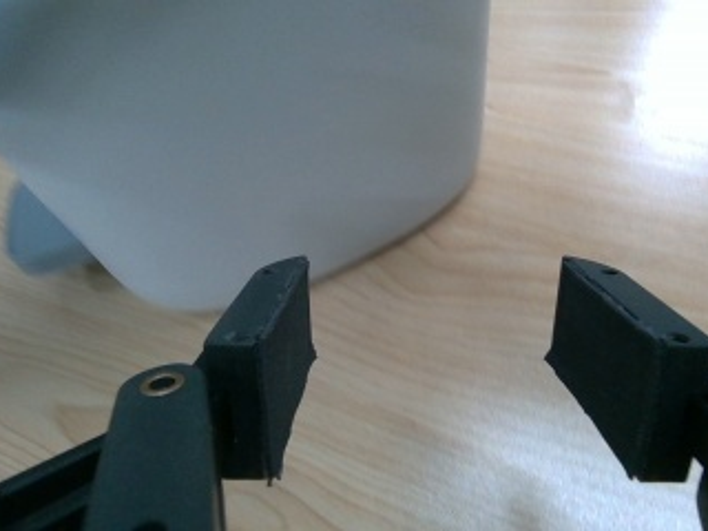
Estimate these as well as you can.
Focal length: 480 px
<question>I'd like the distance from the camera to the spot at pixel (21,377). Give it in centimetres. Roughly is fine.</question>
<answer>20 cm.</answer>
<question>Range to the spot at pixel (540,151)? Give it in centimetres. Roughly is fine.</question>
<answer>23 cm.</answer>
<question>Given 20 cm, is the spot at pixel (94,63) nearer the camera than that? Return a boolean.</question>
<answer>True</answer>
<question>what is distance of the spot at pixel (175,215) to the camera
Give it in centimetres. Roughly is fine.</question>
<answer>16 cm.</answer>
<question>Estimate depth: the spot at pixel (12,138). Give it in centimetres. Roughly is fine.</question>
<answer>13 cm.</answer>
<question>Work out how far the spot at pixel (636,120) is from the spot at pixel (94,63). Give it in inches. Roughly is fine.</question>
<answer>9 in.</answer>
